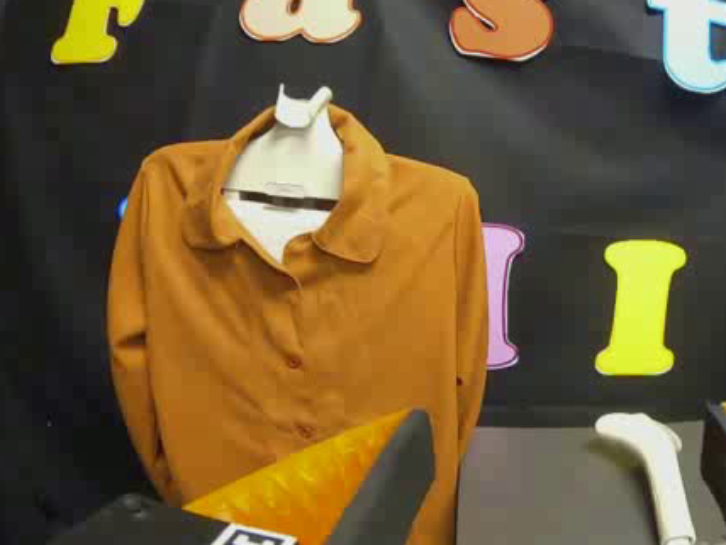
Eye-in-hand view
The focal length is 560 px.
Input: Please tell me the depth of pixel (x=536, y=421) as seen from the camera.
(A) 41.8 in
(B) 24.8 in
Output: A
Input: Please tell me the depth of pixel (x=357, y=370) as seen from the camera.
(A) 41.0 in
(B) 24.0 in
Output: B
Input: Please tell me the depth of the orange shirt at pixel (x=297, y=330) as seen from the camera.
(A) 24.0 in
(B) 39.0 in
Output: A
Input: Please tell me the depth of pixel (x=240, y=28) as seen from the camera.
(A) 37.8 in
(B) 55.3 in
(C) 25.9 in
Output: A
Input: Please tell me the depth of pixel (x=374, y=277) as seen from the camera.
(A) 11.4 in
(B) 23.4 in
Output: B
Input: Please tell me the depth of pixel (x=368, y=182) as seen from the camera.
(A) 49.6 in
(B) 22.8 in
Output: B
